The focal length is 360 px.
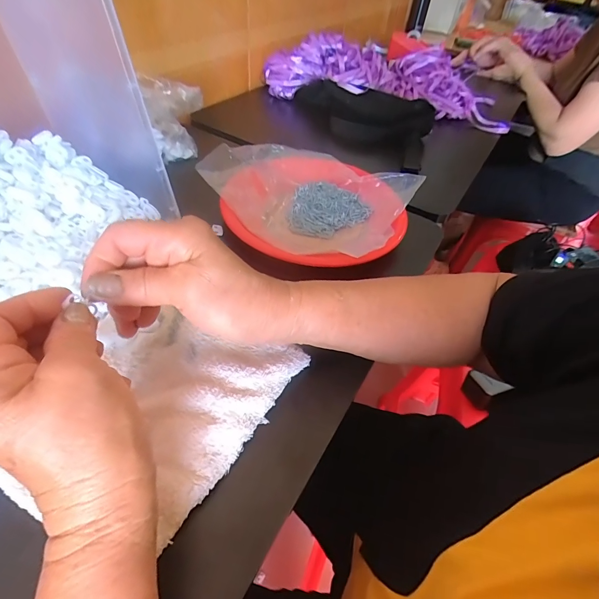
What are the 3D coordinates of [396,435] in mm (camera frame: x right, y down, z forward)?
(137, 193, 509)

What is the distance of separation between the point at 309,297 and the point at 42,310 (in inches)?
6.32

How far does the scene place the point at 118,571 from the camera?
0.149 meters

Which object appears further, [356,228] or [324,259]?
[356,228]

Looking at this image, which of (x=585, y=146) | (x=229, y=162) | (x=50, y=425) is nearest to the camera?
(x=50, y=425)

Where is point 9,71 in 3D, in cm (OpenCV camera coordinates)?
(-29.4, -23.1, 36.3)

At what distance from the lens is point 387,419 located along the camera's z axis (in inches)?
20.51

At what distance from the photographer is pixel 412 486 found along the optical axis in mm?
478

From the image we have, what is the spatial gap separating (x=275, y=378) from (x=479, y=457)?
1.122 ft

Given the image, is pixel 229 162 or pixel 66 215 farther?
pixel 229 162

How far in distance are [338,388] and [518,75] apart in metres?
1.168

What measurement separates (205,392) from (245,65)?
0.715 m

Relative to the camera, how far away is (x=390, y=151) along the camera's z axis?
2.324ft

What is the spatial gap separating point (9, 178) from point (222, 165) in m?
0.214

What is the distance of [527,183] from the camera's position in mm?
1049

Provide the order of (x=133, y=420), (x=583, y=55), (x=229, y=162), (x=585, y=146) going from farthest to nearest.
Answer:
(x=583, y=55) → (x=585, y=146) → (x=229, y=162) → (x=133, y=420)

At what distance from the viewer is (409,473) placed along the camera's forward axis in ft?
1.593

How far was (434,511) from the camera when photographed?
45.8cm

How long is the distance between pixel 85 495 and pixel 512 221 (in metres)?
1.286

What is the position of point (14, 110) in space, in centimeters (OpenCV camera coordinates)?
(-30.7, -20.3, 38.6)

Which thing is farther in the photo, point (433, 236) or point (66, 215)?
point (433, 236)

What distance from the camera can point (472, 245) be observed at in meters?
1.222

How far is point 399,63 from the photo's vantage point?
857mm
